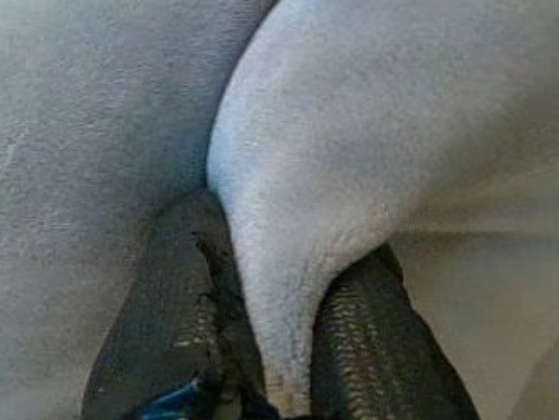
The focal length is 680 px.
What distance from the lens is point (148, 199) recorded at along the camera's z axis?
9.3cm

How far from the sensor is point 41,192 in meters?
0.093

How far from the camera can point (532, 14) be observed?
3.75 inches

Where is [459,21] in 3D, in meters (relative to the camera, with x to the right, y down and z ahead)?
(0.024, -0.025, 0.092)

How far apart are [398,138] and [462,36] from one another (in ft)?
0.065

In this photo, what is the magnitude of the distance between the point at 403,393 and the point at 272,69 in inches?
1.62

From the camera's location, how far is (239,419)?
6.1cm

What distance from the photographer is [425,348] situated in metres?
0.069

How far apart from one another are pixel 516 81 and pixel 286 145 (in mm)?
35

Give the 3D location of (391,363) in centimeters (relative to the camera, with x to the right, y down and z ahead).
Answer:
(1.0, 1.4, 6.6)

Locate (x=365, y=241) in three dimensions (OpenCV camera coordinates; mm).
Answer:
(9, 3, 75)

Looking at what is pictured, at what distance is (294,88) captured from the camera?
8.2 centimetres

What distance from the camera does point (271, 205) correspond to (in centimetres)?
7.5

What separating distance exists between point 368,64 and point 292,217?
2.4 cm

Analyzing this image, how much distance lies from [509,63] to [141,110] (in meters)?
0.050

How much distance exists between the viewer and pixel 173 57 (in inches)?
3.80

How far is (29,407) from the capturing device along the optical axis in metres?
0.086

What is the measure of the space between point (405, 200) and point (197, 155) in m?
0.030

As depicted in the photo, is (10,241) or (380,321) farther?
(10,241)

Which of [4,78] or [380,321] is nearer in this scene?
[380,321]

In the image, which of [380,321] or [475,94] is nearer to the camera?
[380,321]
